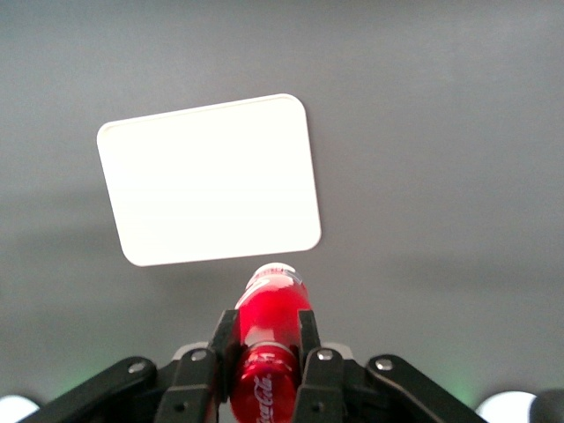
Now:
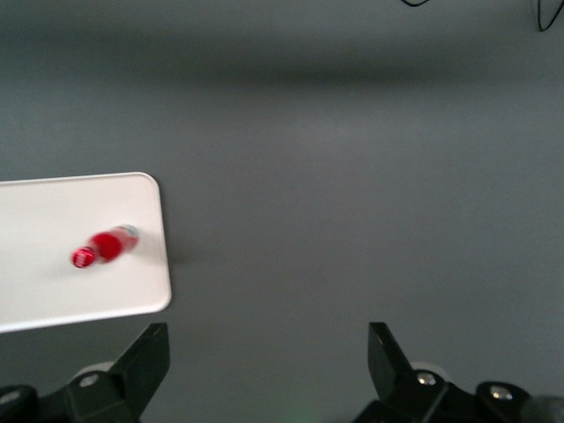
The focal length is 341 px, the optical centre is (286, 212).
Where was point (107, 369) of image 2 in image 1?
on the gripper
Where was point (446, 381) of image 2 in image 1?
on the gripper
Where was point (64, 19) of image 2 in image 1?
out of view
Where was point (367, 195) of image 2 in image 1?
out of view
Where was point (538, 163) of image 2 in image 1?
out of view
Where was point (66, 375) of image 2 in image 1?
[219, 305]
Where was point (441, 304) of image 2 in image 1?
out of view
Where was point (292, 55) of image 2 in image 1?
out of view
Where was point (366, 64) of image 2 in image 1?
out of view
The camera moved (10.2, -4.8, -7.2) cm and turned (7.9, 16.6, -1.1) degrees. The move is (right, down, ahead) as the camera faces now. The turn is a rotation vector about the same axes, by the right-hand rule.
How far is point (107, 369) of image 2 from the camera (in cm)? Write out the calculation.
Match in image 1: it moves with the camera, so can't triangulate
Depth by eye ≈ 10.7 cm
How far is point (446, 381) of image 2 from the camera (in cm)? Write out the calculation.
Match in image 1: it moves with the camera, so can't triangulate
Depth by eye ≈ 9.4 cm
